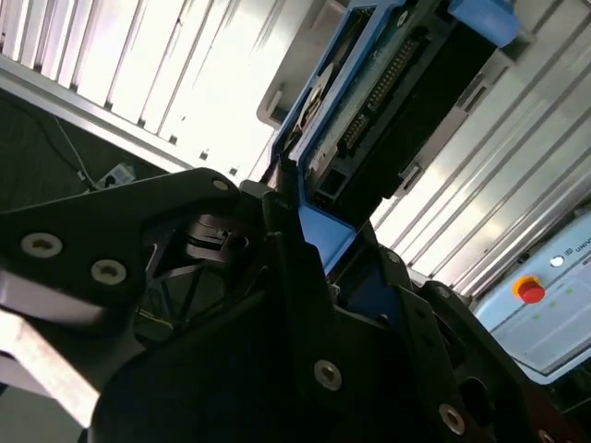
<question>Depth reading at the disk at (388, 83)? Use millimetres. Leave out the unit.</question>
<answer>110</answer>
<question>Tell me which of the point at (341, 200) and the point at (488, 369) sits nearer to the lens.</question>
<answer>point at (488, 369)</answer>
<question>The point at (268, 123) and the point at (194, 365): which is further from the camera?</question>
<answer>point at (268, 123)</answer>
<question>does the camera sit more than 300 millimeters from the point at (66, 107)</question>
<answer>yes</answer>
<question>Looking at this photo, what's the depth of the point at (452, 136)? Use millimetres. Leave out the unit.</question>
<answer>417</answer>
